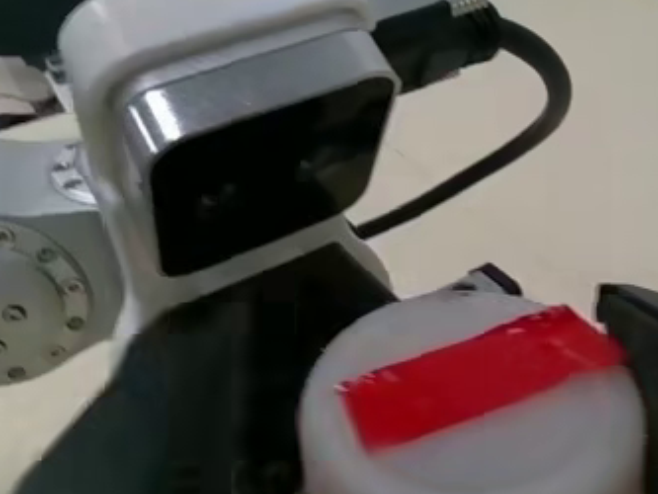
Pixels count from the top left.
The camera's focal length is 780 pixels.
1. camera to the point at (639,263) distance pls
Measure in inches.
about 15.5 inches
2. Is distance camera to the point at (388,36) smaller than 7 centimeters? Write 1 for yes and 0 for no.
0
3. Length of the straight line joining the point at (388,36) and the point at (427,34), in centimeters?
about 0.8 centimeters
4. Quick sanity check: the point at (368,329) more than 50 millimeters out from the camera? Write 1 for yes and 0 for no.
1
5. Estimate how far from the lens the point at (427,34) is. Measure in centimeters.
about 14.2 centimeters
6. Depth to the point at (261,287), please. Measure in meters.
about 0.157 meters
